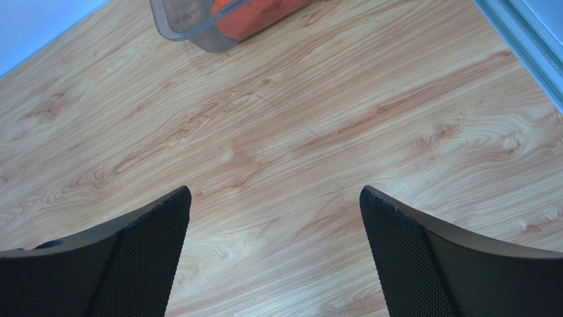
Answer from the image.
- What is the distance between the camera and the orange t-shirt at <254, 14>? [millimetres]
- 376 mm
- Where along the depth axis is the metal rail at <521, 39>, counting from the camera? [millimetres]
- 302 mm
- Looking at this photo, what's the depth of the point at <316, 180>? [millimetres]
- 346 mm
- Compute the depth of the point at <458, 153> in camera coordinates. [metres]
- 0.301 m
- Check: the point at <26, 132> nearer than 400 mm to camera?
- No
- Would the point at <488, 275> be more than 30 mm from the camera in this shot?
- Yes
